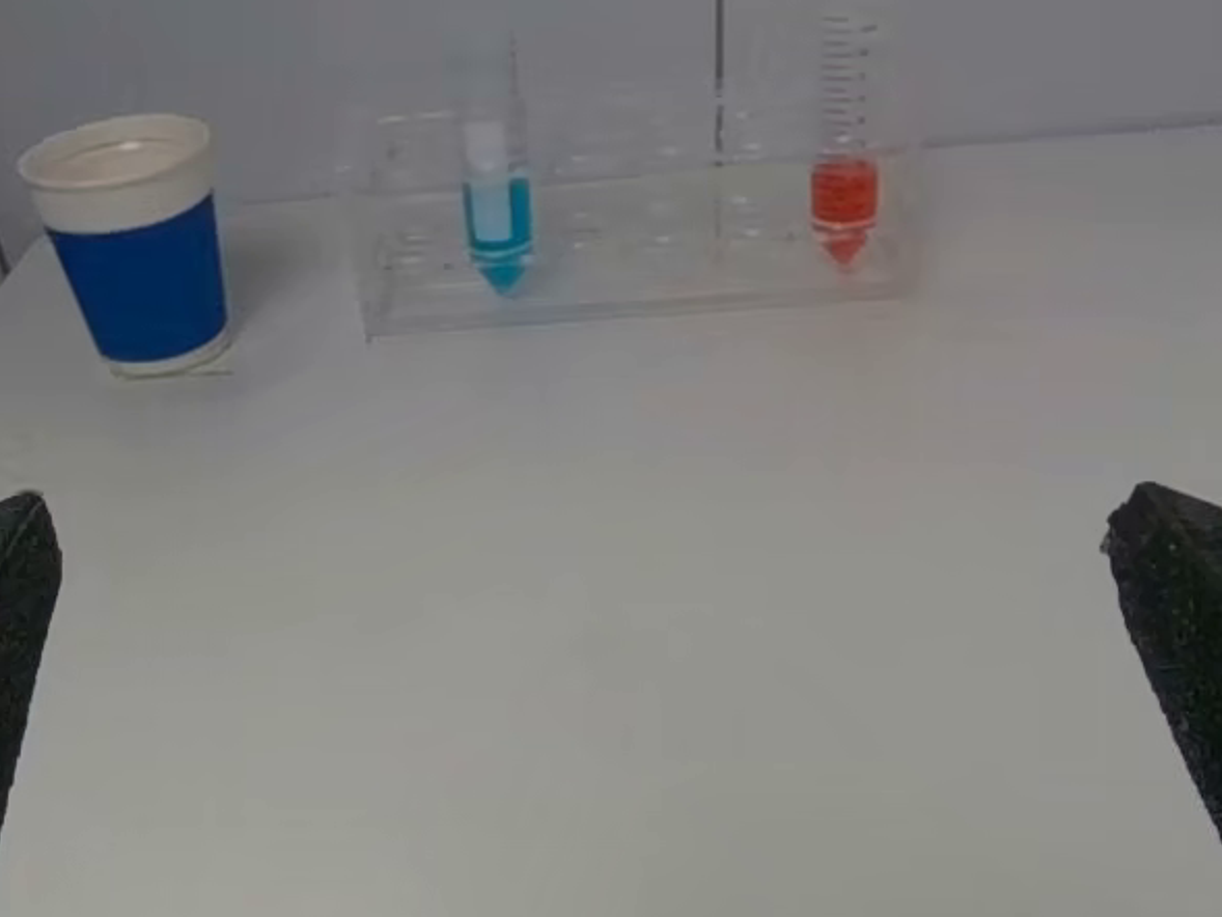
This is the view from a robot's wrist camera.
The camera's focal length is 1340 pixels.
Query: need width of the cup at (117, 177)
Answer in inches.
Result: About 2.5 inches.
